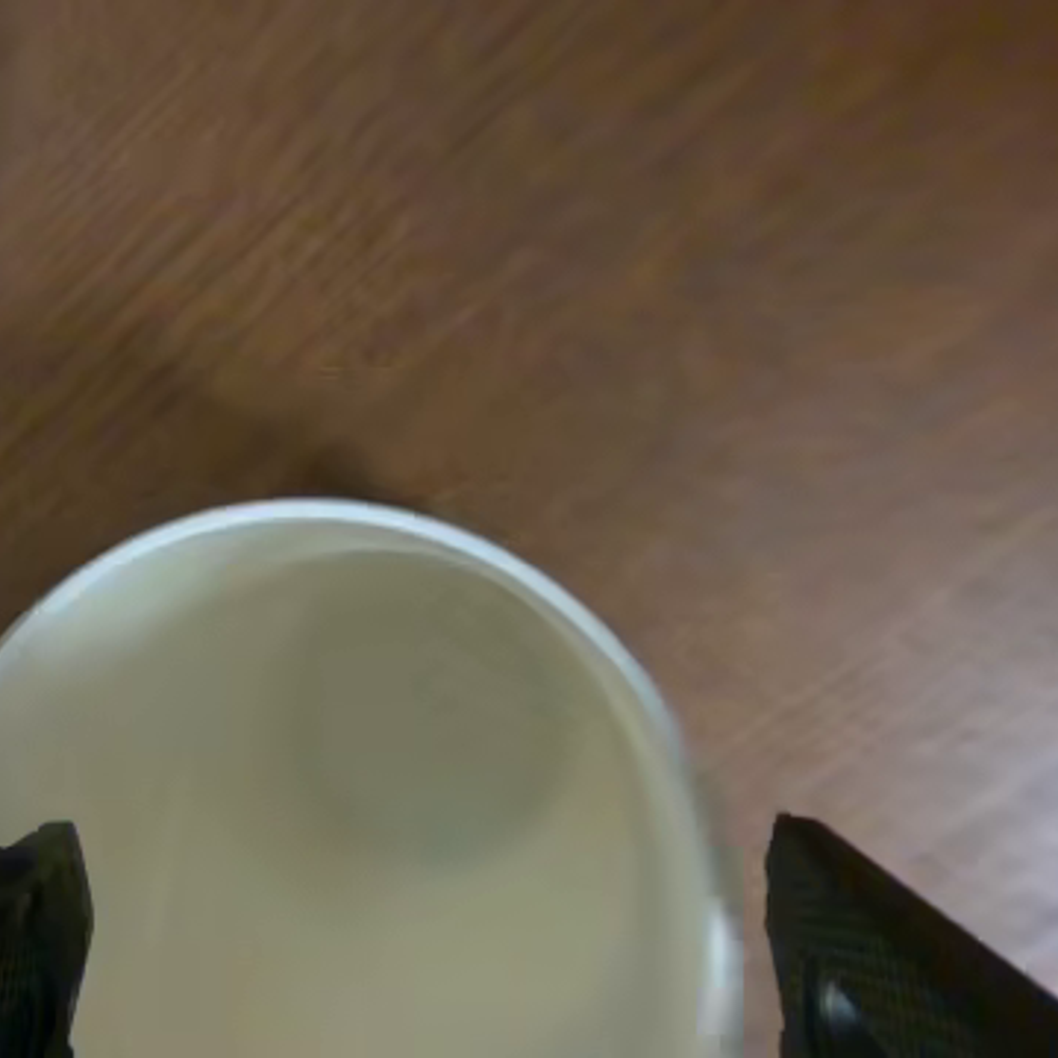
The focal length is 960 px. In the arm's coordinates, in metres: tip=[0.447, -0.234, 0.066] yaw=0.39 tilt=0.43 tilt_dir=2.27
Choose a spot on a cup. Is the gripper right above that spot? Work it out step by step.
Cup: pixel (339, 730)
Going straight down, the gripper lands at: (466, 716)
Gap right in the picture: about -0.023 m
Gap up in the picture: about -0.003 m
Picture right, in the arm's axes = (cos(yaw), sin(yaw)) = (cos(0.39), sin(0.39)) = (0.925, 0.380)
Picture up, in the arm's axes = (-sin(yaw), cos(yaw)) = (-0.380, 0.925)
Move = gap right * picture right + gap up * picture up = -0.023 * (0.925, 0.380) + (-0.003) * (-0.380, 0.925) = (-0.020, -0.012) m
Target = tip + move = (0.447, -0.234) + (-0.020, -0.012) = (0.427, -0.246) m
Distance to move = sqrt((-0.020)^2 + (-0.012)^2) = 0.023 m
Lined up (within 0.02 m)? 0.023 >= 0.02, so no
